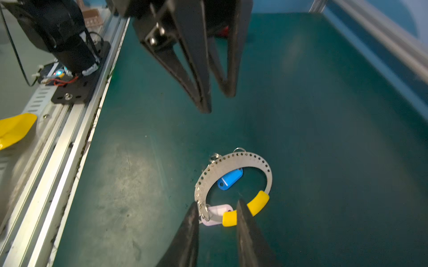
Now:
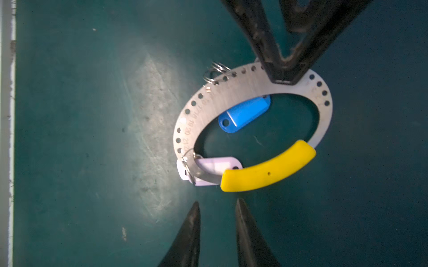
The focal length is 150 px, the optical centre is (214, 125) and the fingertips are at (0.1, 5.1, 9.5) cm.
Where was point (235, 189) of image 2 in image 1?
[231, 223]
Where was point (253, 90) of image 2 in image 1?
[234, 165]
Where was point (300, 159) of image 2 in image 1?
[262, 201]
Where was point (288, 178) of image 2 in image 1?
[258, 214]
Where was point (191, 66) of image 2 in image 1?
[201, 156]
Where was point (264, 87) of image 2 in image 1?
[239, 164]
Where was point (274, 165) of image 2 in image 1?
[250, 205]
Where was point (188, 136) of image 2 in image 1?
[203, 192]
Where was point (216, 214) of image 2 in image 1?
[220, 248]
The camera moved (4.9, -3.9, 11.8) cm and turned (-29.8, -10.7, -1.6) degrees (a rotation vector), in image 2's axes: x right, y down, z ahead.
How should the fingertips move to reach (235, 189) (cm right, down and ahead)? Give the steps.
In image 1: (231, 223)
Lens distortion: small, but non-square pixels can throw off triangulation
Depth by eye ≈ 12.3 cm
Right of the camera ≈ 1.7 cm
Down from the camera ≈ 4.9 cm
Offset = (right, down, depth) - fingertips = (1.7, 4.9, 12.3) - (0.1, 5.1, 9.5) = (1.6, -0.2, 2.8) cm
Between the fingers? no
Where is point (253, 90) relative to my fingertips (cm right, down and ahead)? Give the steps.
In image 1: (234, 165)
Lens distortion: small, but non-square pixels can throw off triangulation
Depth by eye ≈ 11.5 cm
Right of the camera ≈ 3.0 cm
Down from the camera ≈ -2.5 cm
Offset = (right, down, depth) - fingertips = (3.0, -2.5, 11.5) - (0.1, 5.1, 9.5) = (2.9, -7.6, 2.0) cm
Between the fingers? no
